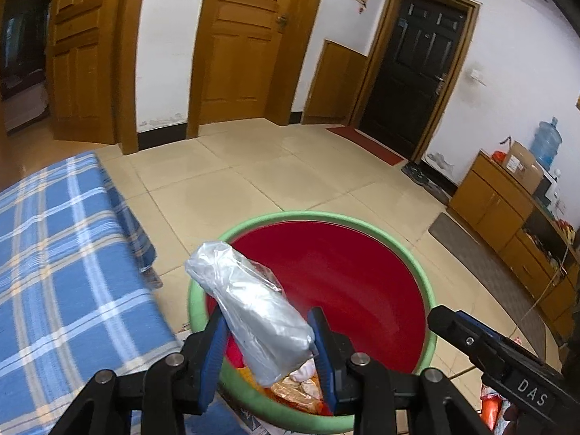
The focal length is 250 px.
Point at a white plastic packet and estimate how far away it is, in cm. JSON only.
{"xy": [274, 338], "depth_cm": 9.9}
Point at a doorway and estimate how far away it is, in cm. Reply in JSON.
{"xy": [260, 88], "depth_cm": 182.3}
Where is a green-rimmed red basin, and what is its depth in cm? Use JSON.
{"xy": [336, 263], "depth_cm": 32.7}
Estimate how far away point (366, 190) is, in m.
1.507
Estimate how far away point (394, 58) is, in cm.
182.5
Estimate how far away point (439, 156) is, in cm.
188.1
